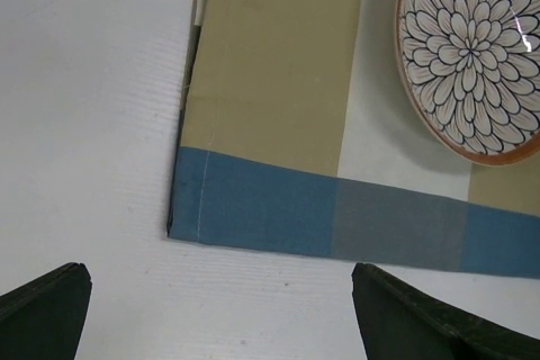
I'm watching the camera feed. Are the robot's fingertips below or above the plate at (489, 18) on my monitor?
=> Below
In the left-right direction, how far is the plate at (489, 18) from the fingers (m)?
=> right 0.233
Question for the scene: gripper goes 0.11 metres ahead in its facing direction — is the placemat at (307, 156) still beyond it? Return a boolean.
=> True
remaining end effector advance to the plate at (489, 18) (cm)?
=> 30.5
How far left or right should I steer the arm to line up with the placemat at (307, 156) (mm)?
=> right 62
